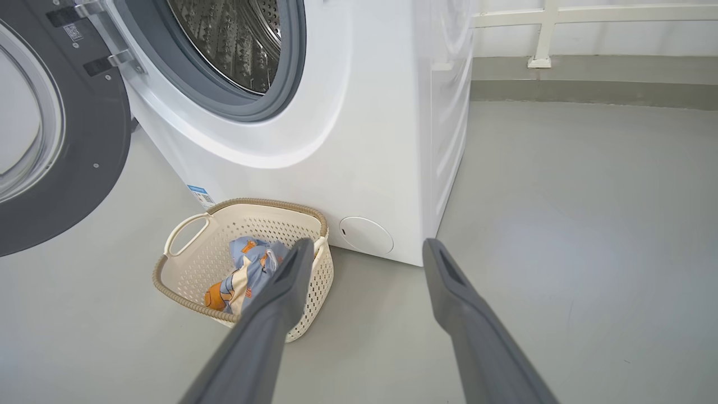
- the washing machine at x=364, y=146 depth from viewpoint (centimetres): 35.4
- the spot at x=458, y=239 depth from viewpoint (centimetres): 54.3
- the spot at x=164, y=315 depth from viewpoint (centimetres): 53.9
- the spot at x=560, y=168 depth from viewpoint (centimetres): 64.0
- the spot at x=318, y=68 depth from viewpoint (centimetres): 32.6
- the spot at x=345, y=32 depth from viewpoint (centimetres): 27.8
